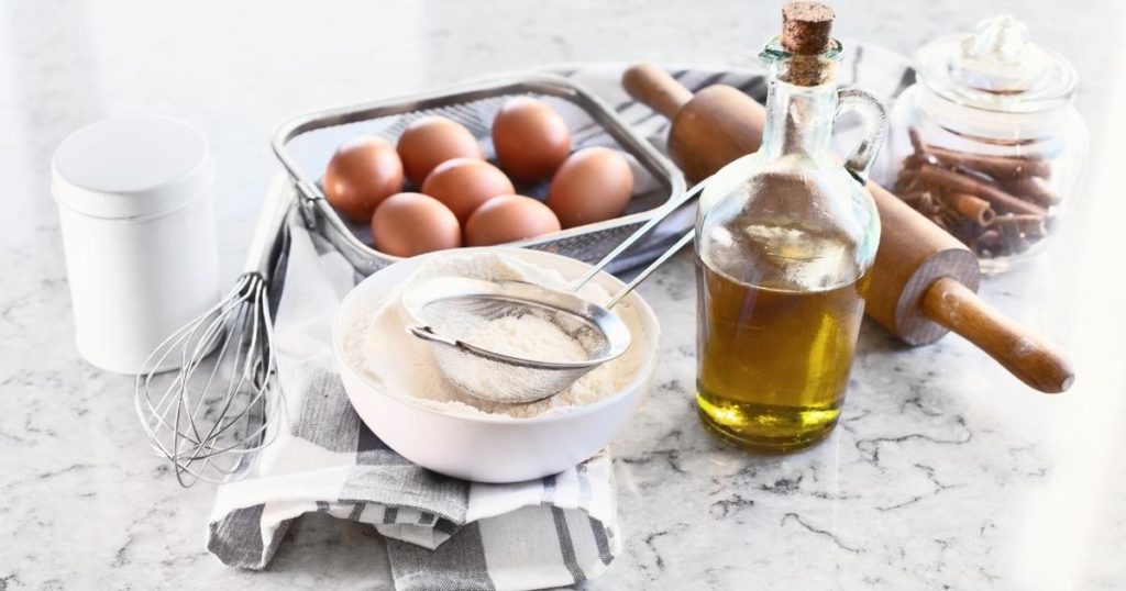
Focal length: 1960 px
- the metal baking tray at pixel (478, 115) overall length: 0.3 meters
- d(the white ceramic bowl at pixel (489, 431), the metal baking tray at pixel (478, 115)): 0.5 meters
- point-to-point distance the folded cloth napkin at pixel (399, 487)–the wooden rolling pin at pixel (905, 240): 0.4 meters
